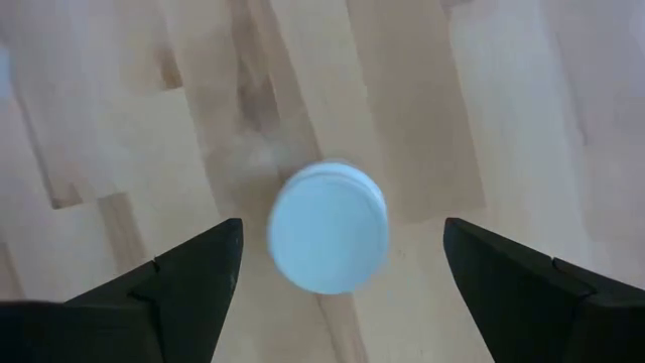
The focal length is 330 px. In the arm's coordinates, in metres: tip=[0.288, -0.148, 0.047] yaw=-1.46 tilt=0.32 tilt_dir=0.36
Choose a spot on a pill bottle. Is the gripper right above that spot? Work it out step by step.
Pill bottle: pixel (328, 229)
Spot straight below the gripper: (353, 237)
Error right in the image ≈ -0.007 m
Error up in the image ≈ 0.006 m
Image right, in the arm's axes = (cos(yaw), sin(yaw)) = (cos(-1.46), sin(-1.46)) = (0.111, -0.994)
Image up, in the arm's axes = (-sin(yaw), cos(yaw)) = (0.994, 0.111)
Move = error right × image right + error up × image up = -0.007 × (0.111, -0.994) + 0.006 × (0.994, 0.111) = (0.005, 0.008) m
Goal = tip + move = (0.288, -0.148) + (0.005, 0.008) = (0.293, -0.140) m
Length of the move = √(0.005² + 0.008²) = 0.009 m
Lined up (within 0.02 m)? 0.009 < 0.02, so yes
